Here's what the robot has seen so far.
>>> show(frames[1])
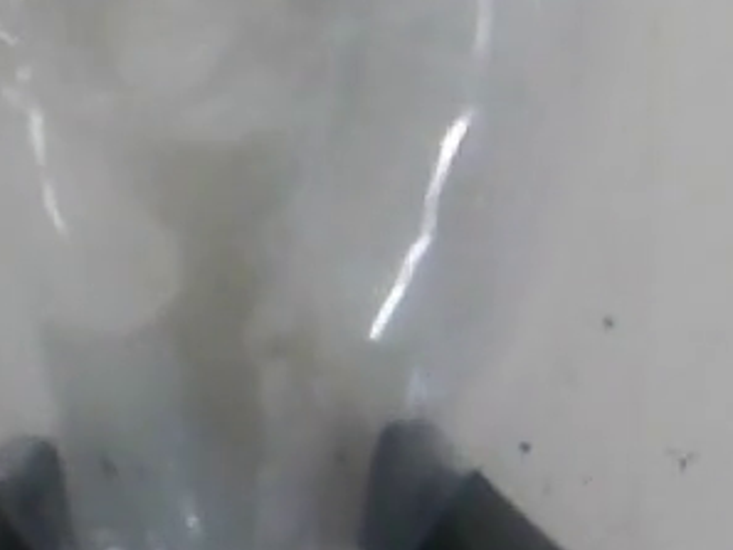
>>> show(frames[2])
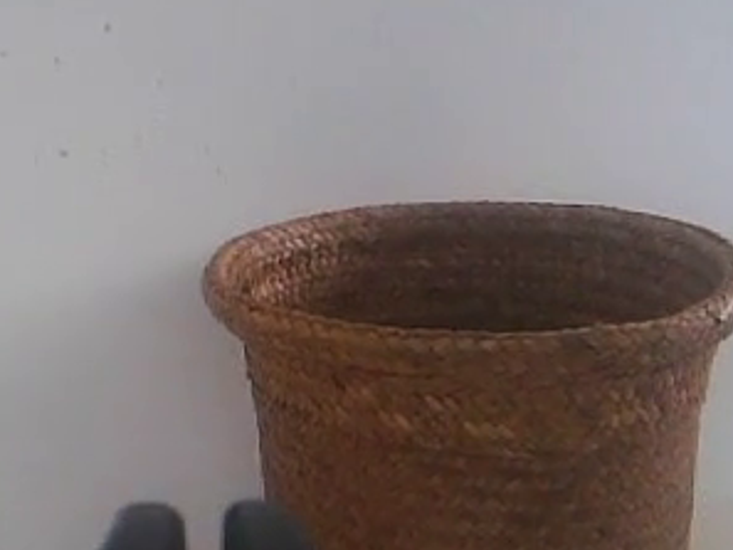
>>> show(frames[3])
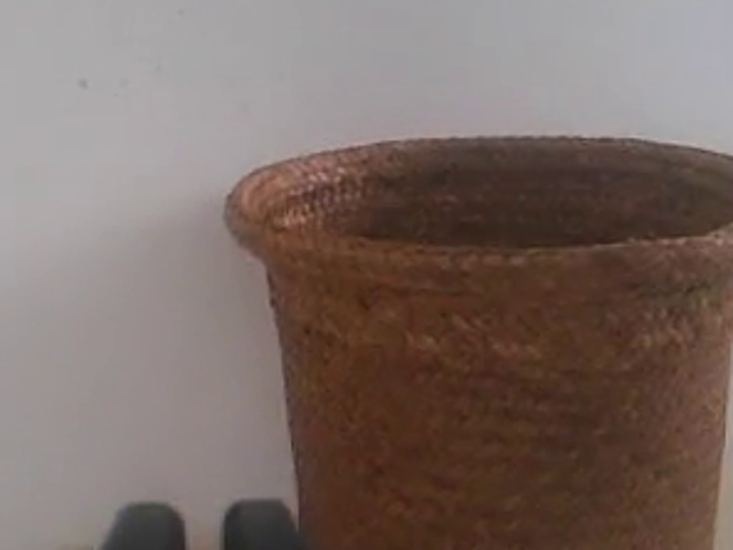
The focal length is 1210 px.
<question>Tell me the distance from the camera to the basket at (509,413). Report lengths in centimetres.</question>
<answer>About 51.6 cm.</answer>
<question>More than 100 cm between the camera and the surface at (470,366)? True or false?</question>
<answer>False.</answer>
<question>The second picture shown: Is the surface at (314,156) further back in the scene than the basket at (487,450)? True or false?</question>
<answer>True.</answer>
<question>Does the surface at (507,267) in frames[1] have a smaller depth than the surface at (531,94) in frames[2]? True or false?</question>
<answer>True.</answer>
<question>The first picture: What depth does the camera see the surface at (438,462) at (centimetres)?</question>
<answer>About 12.9 cm.</answer>
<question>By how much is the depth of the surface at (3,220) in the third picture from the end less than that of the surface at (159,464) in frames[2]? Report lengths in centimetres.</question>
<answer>57.5 cm.</answer>
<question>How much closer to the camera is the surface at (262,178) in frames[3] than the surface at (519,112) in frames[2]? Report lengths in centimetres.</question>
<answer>9.6 cm.</answer>
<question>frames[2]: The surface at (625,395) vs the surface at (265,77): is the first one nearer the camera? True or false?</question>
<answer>True.</answer>
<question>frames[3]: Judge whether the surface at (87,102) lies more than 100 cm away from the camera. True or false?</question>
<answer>False.</answer>
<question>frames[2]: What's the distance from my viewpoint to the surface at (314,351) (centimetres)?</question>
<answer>About 52.0 cm.</answer>
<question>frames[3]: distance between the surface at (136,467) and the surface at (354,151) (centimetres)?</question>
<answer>About 22.4 cm.</answer>
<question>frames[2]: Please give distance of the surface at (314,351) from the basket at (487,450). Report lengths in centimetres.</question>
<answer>About 8.2 cm.</answer>
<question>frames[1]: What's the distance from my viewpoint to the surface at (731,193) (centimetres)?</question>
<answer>About 13.5 cm.</answer>
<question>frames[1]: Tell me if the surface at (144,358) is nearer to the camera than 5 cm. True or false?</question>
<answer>False.</answer>
